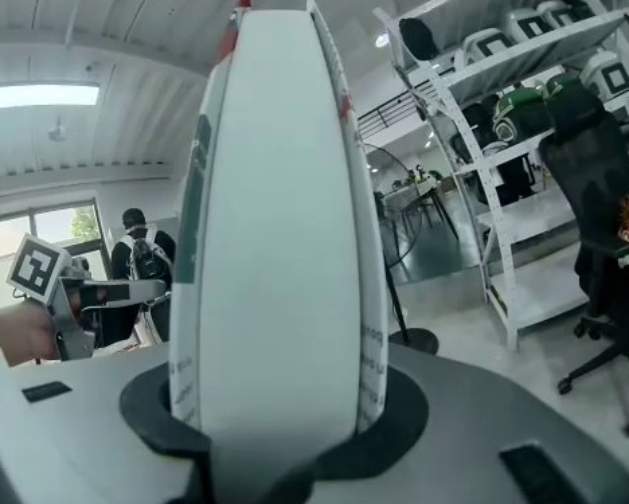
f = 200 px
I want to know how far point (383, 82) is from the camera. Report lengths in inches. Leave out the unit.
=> 208.7
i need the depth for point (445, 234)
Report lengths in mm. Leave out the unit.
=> 2472
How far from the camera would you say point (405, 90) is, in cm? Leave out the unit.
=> 517.3
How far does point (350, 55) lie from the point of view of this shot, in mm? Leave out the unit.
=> 4398
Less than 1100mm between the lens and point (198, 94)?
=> No.
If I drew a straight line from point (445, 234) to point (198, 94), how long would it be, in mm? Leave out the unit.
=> 3388
